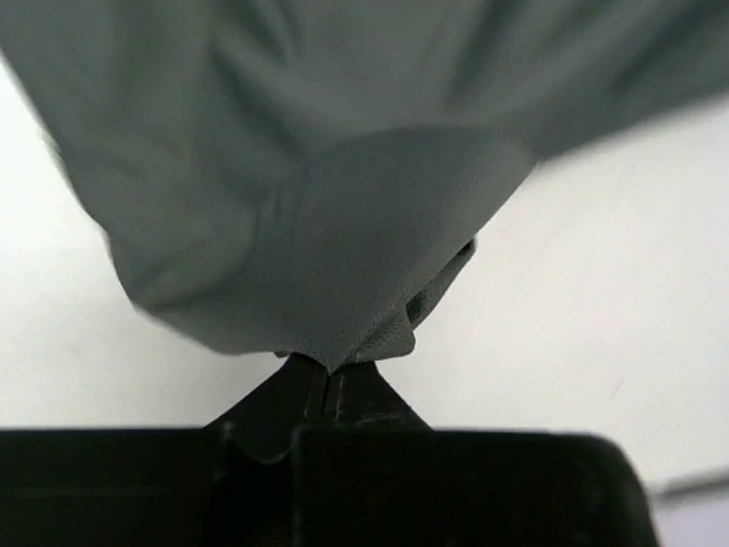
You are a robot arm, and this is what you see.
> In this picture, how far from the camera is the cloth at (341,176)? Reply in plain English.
The cloth at (341,176) sits about 24.6 cm away.
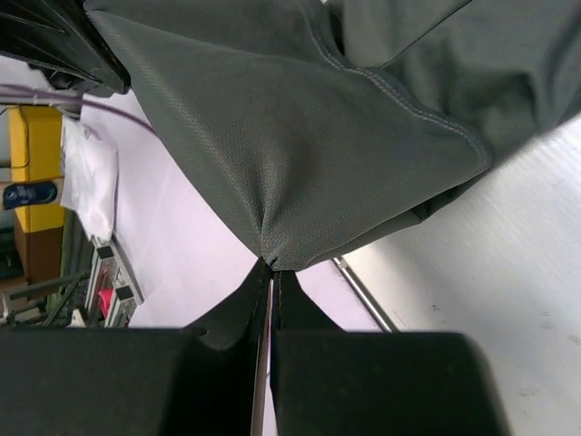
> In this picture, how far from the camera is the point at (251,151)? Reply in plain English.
The point at (251,151) sits about 14.9 cm away.
